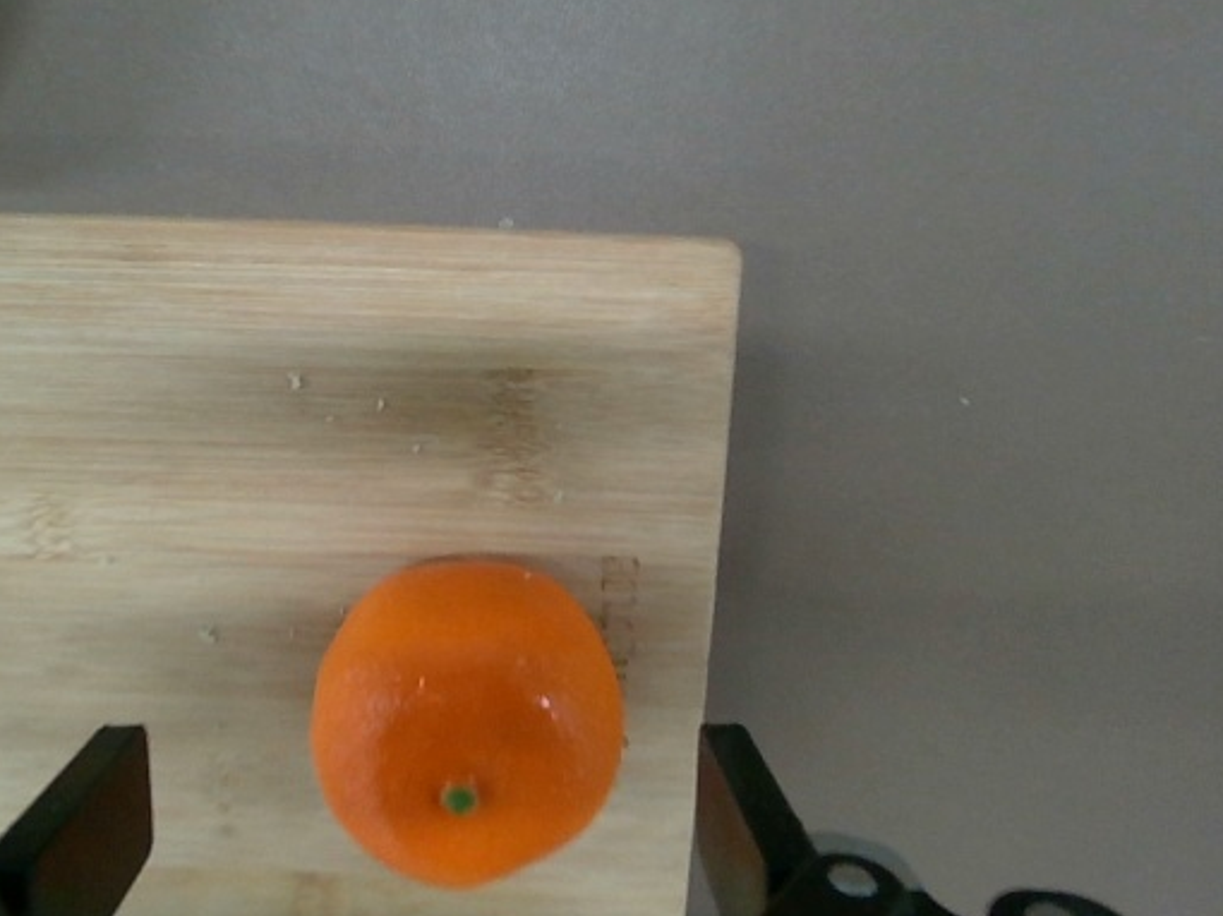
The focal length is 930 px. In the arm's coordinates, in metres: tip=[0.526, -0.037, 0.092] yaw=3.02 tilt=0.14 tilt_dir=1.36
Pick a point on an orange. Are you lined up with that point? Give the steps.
Orange: at (471, 720)
Spot straight below the gripper: (440, 629)
Offset right in the picture ≈ 0.007 m
Offset up in the picture ≈ -0.014 m
Picture right, in the arm's axes = (cos(yaw), sin(yaw)) = (cos(3.02), sin(3.02)) = (-0.993, 0.121)
Picture up, in the arm's axes = (-sin(yaw), cos(yaw)) = (-0.121, -0.993)
Move = offset right × picture right + offset up × picture up = 0.007 × (-0.993, 0.121) + (-0.014) × (-0.121, -0.993) = (-0.005, 0.015) m
New position = tip + move = (0.526, -0.037) + (-0.005, 0.015) = (0.521, -0.022) m
Length of the move = √((-0.005)² + 0.015²) = 0.016 m
Lined up (within 0.02 m)? 0.016 < 0.02, so yes
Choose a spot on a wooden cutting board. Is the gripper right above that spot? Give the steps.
Wooden cutting board: at (193, 483)
Spot straight below the gripper: (440, 629)
Offset right in the picture ≈ -0.067 m
Offset up in the picture ≈ 0.021 m
Picture right, in the arm's axes = (cos(yaw), sin(yaw)) = (cos(3.02), sin(3.02)) = (-0.993, 0.121)
Picture up, in the arm's axes = (-sin(yaw), cos(yaw)) = (-0.121, -0.993)
Move = offset right × picture right + offset up × picture up = -0.067 × (-0.993, 0.121) + 0.021 × (-0.121, -0.993) = (0.064, -0.029) m
New position = tip + move = (0.526, -0.037) + (0.064, -0.029) = (0.590, -0.066) m
Length of the move = √(0.064² + (-0.029)²) = 0.070 m
Lined up (within 0.02 m)? 0.070 ≥ 0.02, so no
